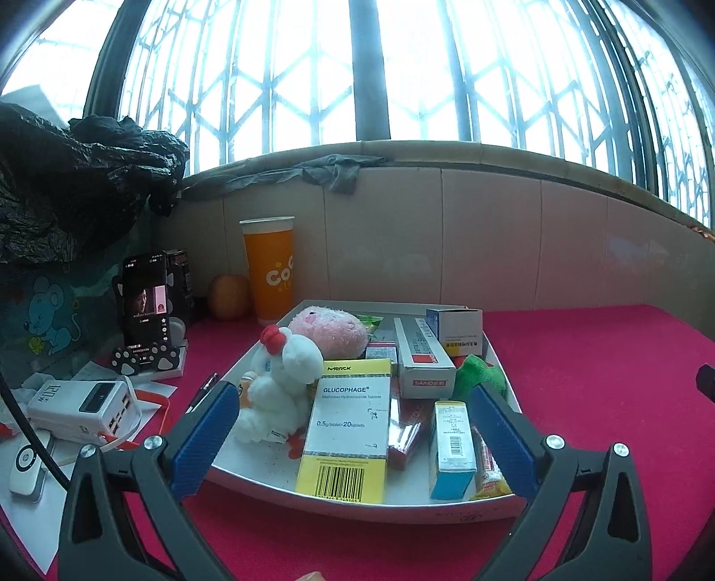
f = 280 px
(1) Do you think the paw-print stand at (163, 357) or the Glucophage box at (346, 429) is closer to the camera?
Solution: Glucophage box
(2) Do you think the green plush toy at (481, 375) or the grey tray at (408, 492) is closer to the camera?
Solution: grey tray
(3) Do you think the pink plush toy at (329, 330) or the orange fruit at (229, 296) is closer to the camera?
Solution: pink plush toy
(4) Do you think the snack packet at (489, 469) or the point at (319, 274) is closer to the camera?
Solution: snack packet at (489, 469)
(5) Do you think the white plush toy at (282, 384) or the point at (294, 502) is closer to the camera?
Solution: point at (294, 502)
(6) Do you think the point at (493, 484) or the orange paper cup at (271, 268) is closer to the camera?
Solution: point at (493, 484)
